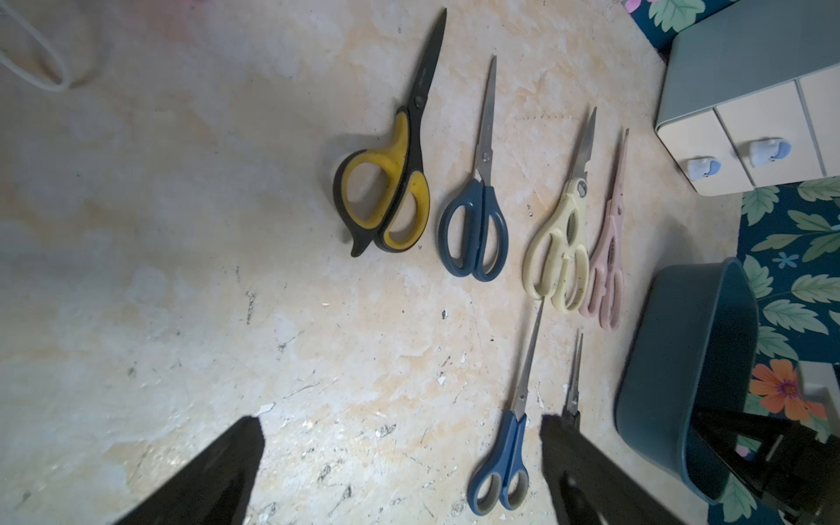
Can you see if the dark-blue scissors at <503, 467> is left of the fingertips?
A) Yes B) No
B
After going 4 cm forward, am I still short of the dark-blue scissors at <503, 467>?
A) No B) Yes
B
